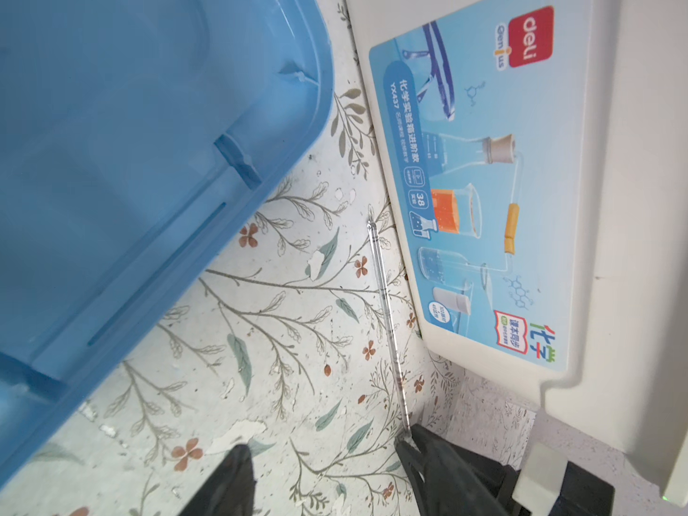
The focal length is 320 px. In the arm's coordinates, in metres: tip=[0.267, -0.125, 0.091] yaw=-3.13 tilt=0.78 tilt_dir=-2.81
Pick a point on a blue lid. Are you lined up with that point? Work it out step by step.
Blue lid: pixel (63, 145)
Going straight down, the gripper lands at: (215, 357)
Gap right in the picture ≈ -0.043 m
Gap up in the picture ≈ 0.087 m
Picture right, in the arm's axes = (cos(yaw), sin(yaw)) = (cos(-3.13), sin(-3.13)) = (-1.000, -0.012)
Picture up, in the arm's axes = (-sin(yaw), cos(yaw)) = (0.012, -1.000)
Move = gap right * picture right + gap up * picture up = -0.043 * (-1.000, -0.012) + 0.087 * (0.012, -1.000) = (0.044, -0.086) m
New position = tip + move = (0.267, -0.125) + (0.044, -0.086) = (0.311, -0.211) m
Length of the move = sqrt(0.044^2 + (-0.086)^2) = 0.097 m
Lined up (within 0.02 m)? 0.097 >= 0.02, so no
